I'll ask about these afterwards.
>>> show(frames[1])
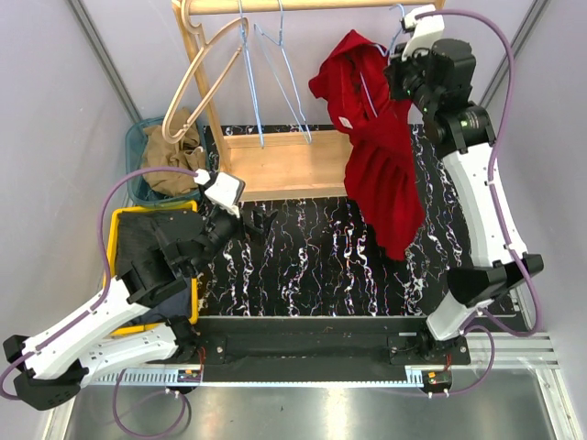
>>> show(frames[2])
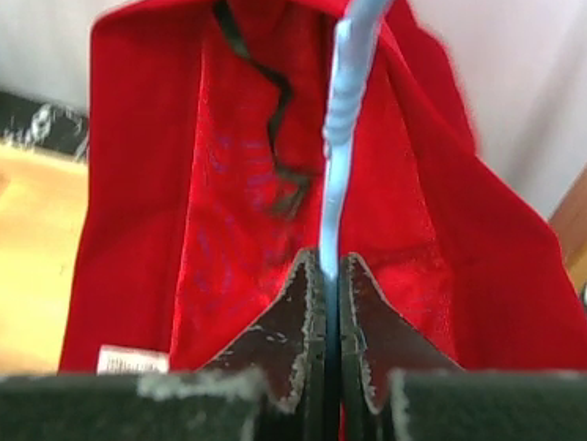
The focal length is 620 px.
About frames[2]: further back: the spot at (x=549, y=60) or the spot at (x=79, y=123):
the spot at (x=79, y=123)
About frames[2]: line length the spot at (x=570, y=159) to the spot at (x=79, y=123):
560 millimetres
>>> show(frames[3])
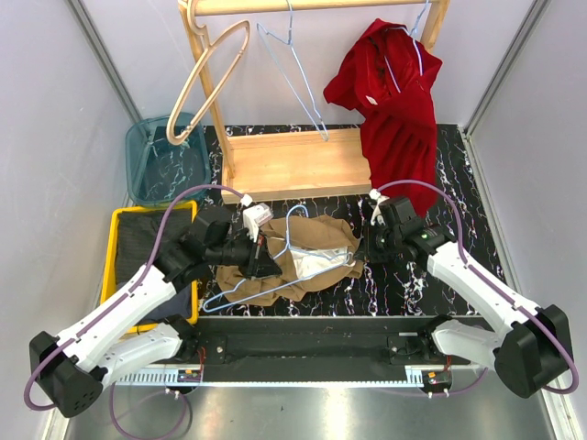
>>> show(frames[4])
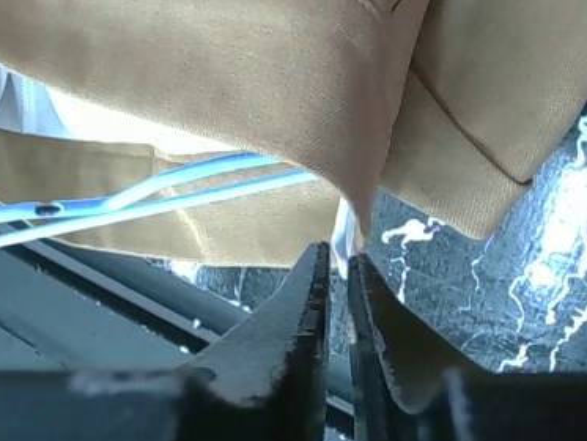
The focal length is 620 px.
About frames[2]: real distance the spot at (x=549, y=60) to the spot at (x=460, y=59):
71 millimetres
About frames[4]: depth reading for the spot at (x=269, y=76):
131 millimetres
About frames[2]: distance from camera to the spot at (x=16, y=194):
702 millimetres
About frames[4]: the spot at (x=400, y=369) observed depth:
77 millimetres
